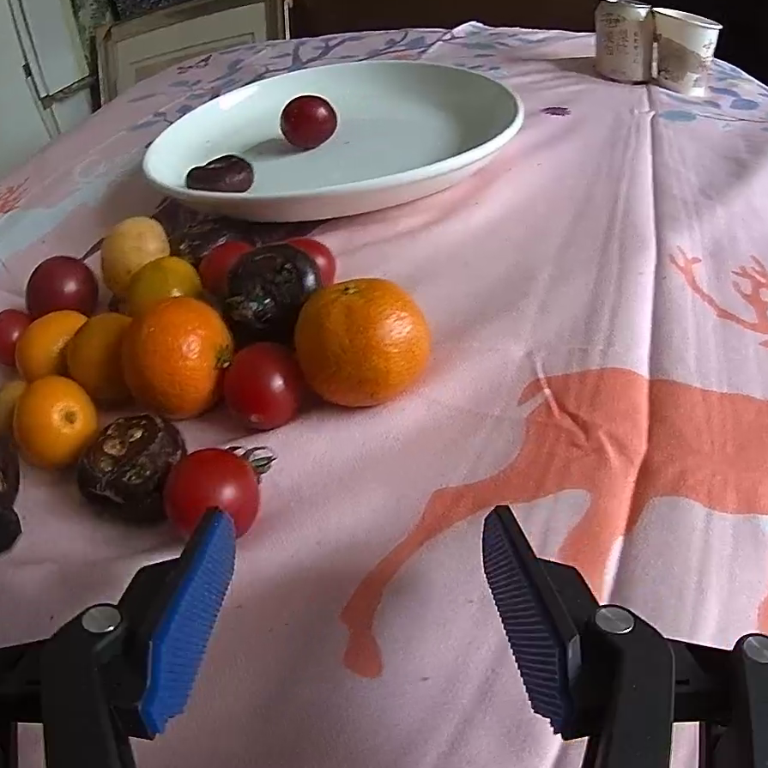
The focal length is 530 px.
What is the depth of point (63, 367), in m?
0.203
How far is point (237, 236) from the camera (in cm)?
26.0
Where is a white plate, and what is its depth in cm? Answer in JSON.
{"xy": [416, 125], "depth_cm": 35.5}
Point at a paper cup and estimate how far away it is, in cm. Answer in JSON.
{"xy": [688, 40], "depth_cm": 36.1}
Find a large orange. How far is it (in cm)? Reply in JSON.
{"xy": [364, 342], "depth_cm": 16.7}
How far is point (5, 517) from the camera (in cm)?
12.9
